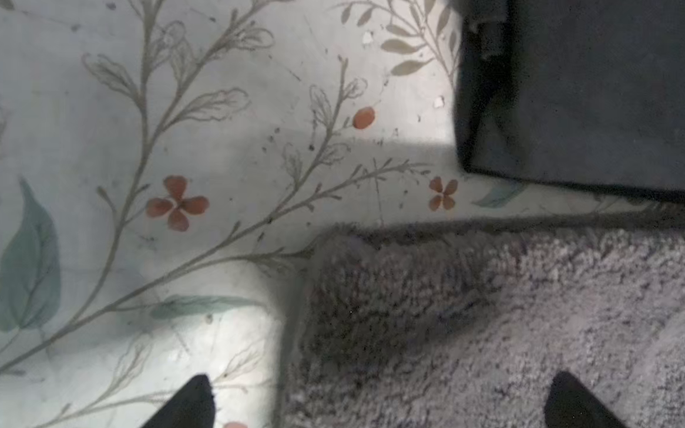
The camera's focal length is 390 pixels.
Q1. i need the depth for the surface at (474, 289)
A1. 0.109 m.

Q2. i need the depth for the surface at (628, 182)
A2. 0.134 m.

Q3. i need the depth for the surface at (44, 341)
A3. 0.112 m.

